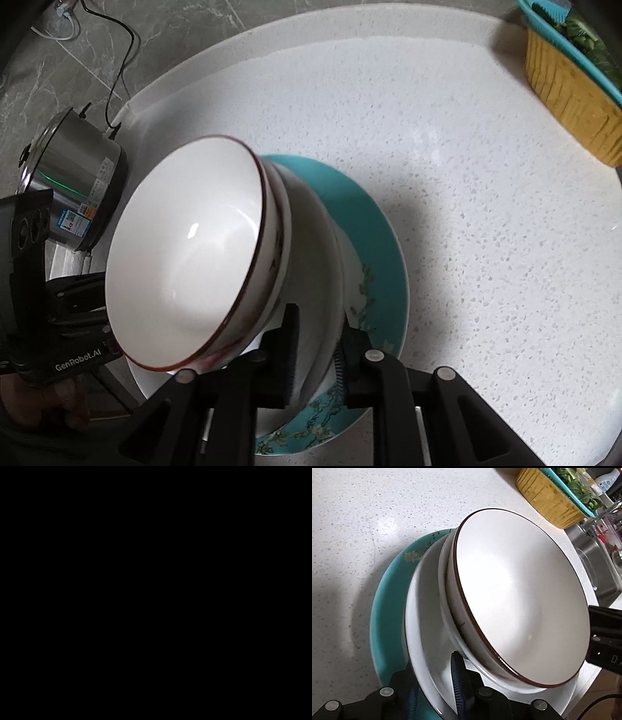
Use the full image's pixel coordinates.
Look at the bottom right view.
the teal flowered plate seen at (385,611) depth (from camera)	131 mm
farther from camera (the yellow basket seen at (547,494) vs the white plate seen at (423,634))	the yellow basket
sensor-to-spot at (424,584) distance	115 mm
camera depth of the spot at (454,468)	396 mm
